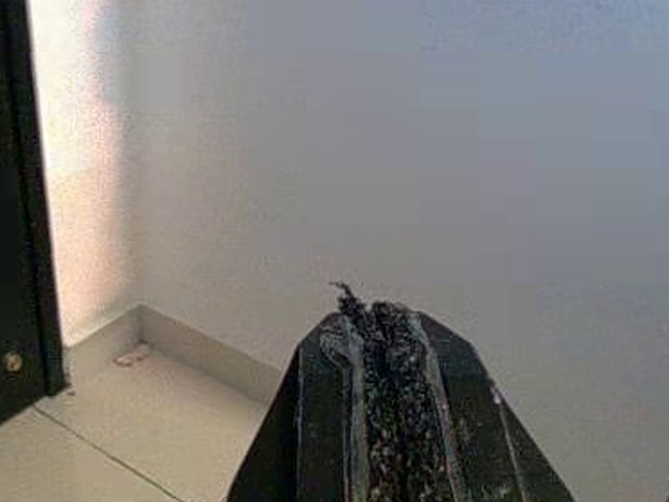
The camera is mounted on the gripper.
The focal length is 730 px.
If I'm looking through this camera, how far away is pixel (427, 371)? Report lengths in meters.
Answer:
Approx. 0.086 meters.
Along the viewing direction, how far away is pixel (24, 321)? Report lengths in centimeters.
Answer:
Approx. 109.0 centimeters.
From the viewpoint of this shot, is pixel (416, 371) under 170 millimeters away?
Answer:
Yes.
